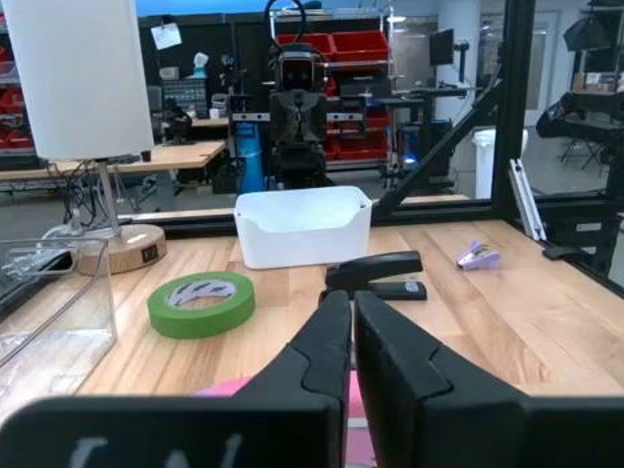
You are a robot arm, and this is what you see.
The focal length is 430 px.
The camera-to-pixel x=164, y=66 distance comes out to 468 cm.
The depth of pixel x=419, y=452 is 6 cm.
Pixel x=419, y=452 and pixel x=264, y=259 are 55 cm apart.
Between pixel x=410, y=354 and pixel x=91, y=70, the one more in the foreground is pixel x=410, y=354.
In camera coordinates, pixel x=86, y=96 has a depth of 55 cm.
